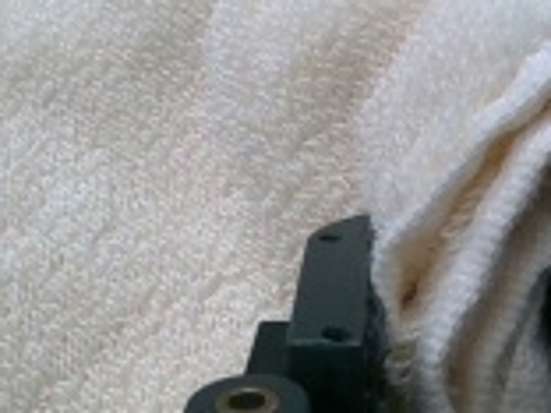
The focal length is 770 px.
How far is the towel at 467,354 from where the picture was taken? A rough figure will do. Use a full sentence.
From the lens, the towel at 467,354 is about 8 centimetres away.

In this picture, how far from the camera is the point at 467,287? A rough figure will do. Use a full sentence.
Measured from the camera, the point at 467,287 is 8 centimetres away.

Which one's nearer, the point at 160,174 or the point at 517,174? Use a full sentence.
In the comparison between the point at 160,174 and the point at 517,174, the closer to the camera is the point at 517,174.

